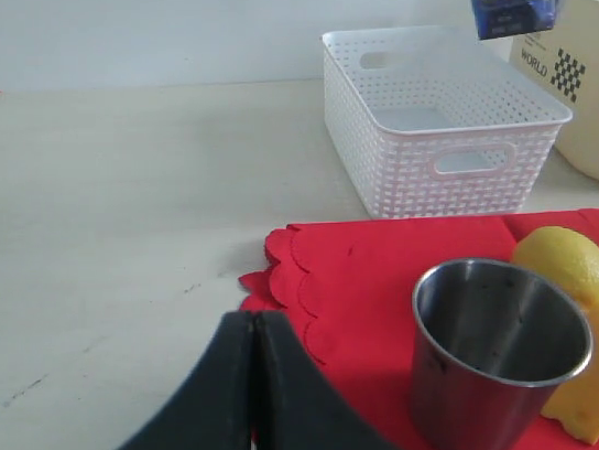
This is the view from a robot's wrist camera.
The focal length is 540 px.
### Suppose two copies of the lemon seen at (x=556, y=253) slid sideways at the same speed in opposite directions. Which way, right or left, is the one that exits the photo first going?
right

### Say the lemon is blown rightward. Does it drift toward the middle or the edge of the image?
the edge

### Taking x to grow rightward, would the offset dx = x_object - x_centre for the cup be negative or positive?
positive

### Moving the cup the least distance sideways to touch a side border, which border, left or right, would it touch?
right

